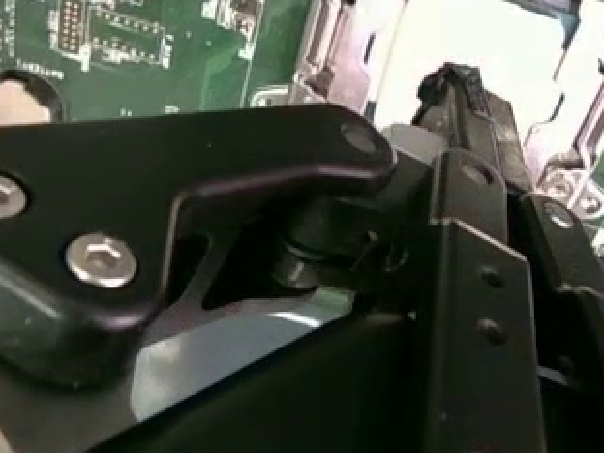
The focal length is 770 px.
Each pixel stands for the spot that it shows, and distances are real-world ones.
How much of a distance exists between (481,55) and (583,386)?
0.110 m

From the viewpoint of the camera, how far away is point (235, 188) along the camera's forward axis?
0.096 metres

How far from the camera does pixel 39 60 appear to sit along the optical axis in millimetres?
218

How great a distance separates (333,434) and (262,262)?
0.140 feet

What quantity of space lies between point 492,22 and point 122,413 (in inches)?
5.33

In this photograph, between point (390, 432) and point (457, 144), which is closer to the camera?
point (390, 432)

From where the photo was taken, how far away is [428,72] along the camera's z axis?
188 mm

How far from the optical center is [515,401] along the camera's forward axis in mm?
76

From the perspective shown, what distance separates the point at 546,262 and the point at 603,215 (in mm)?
111

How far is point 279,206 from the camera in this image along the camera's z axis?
0.352 ft

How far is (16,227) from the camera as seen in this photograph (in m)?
0.077

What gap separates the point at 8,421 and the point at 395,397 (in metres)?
0.037

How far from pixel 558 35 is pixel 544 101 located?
0.018m

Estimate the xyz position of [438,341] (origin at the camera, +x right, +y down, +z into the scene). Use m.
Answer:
(0.014, 0.012, 0.080)

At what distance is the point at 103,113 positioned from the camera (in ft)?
0.734

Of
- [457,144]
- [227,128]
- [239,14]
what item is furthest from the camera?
[239,14]

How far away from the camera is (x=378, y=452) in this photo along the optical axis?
7.5 cm

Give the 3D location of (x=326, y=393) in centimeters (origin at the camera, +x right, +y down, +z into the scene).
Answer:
(0.3, 1.7, 7.9)

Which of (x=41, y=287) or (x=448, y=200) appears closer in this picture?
(x=41, y=287)

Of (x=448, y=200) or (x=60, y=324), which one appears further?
(x=448, y=200)

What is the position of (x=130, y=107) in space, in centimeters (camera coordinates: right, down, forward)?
(-4.7, -3.4, 22.1)

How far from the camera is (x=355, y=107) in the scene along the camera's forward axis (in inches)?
7.79

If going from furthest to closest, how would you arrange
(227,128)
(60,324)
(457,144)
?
(457,144), (227,128), (60,324)
